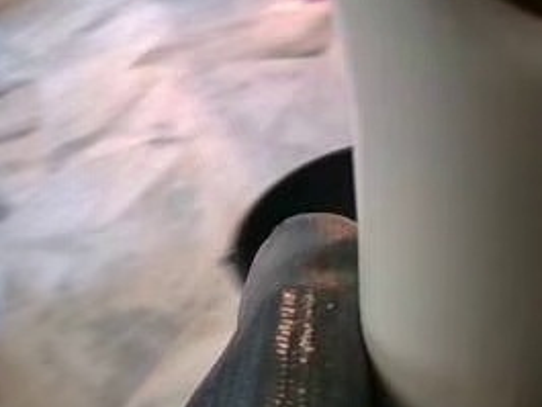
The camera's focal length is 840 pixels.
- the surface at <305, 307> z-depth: 6.9 cm
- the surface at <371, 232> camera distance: 6.4 cm
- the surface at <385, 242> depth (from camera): 6.2 cm
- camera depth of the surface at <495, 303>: 5.9 cm
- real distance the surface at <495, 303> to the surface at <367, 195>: 1.3 cm
